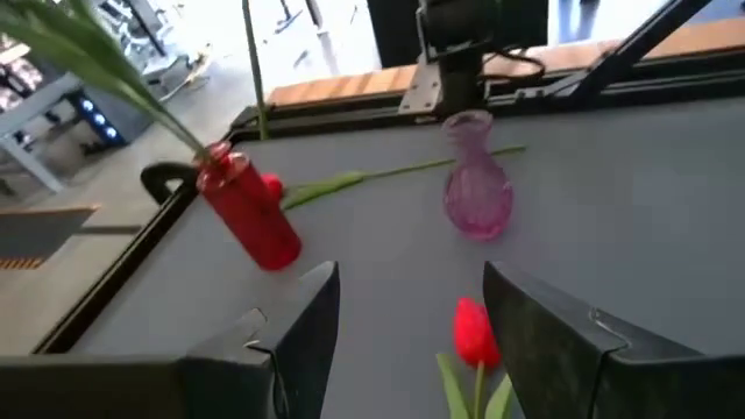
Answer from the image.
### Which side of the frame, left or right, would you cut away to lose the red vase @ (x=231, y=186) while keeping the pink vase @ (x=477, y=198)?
left

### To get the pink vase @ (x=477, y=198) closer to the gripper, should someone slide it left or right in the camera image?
left

